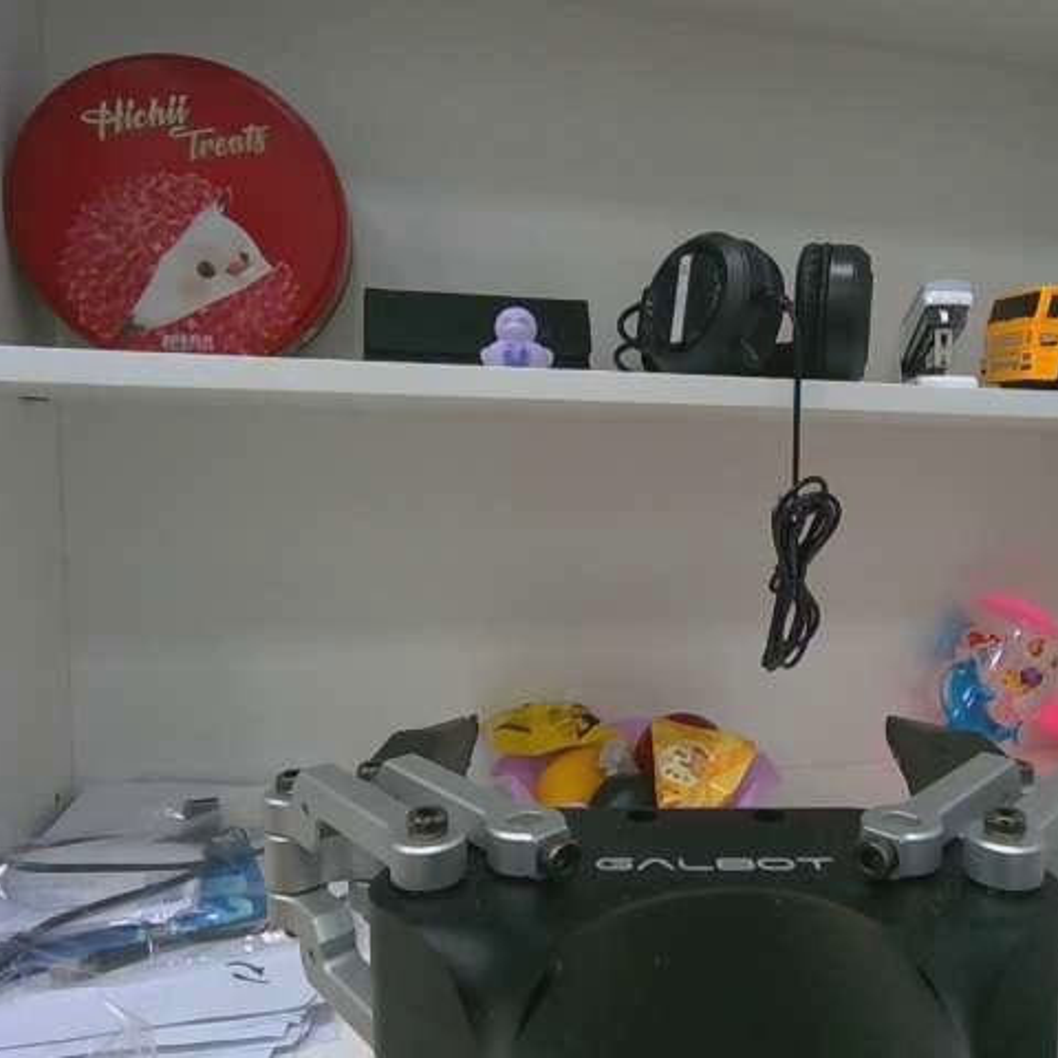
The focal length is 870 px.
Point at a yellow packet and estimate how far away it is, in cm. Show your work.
Pixel: (699, 761)
Opposite edges: (655, 764), (750, 764)
Size in pixels = 750 - 655 = 95 px
True size: about 6.8 cm
Distance from the camera = focal length * true size / size in pixels = 870 * 6.8 / 95 = 62.3 cm
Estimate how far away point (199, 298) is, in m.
0.60
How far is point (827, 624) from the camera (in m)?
0.83
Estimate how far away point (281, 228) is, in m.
0.61
